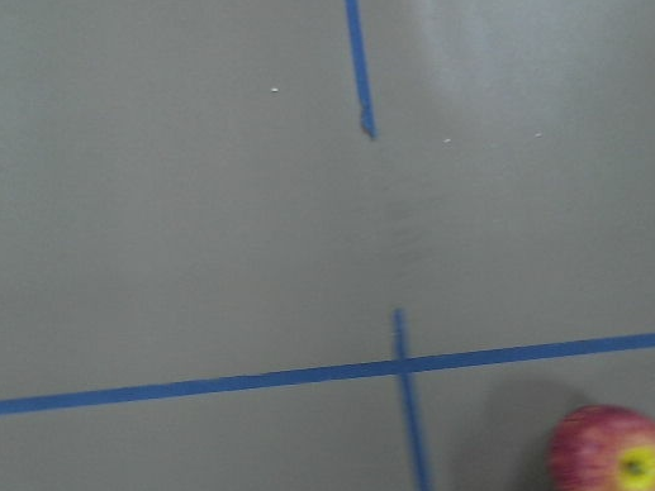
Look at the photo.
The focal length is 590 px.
Taking 90 cm as the threshold, is the point at (x=58, y=296) beyond it from the camera?
No
Taking 90 cm as the threshold, is the point at (x=302, y=422) beyond it from the camera?
No
Taking 60 cm as the threshold, is the point at (x=617, y=237) beyond it from the camera?
No
Taking 30 cm as the threshold, is the point at (x=565, y=76) beyond it from the camera?
Yes
